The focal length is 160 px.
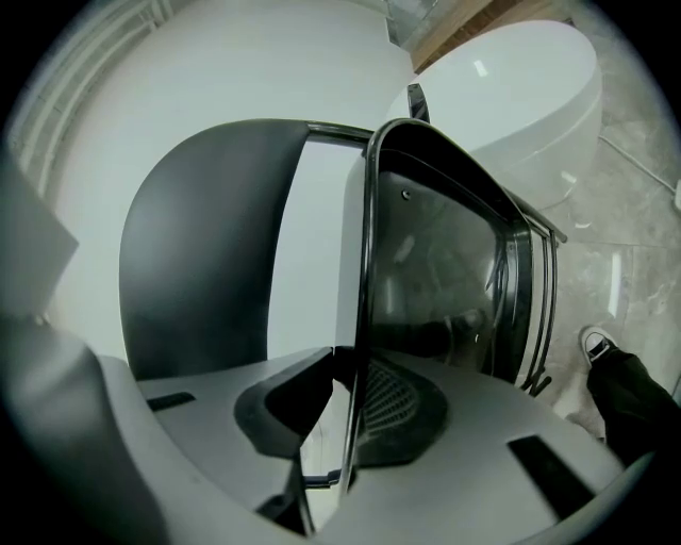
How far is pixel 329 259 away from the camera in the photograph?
55.5 cm

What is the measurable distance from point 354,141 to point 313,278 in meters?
0.580

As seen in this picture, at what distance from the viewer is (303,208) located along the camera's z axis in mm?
539

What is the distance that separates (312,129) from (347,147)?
0.514 feet

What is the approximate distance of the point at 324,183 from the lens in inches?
21.82

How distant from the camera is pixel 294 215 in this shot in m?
0.526

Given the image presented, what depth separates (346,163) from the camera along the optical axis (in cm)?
56.8

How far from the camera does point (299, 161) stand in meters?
0.513

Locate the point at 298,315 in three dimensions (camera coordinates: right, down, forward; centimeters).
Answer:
(-14.4, 15.8, 52.6)

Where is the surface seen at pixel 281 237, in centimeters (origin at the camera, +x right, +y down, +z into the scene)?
(-19.7, -10.4, 50.9)

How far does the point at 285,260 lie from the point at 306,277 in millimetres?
91

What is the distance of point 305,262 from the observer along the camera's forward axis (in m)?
0.538

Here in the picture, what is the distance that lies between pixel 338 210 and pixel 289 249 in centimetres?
22.8

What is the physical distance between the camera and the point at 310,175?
53.8cm

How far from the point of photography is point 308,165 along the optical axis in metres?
0.532

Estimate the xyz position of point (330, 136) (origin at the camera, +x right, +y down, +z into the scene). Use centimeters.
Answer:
(-4.1, -52.4, 52.9)

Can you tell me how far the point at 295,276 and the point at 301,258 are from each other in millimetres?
65
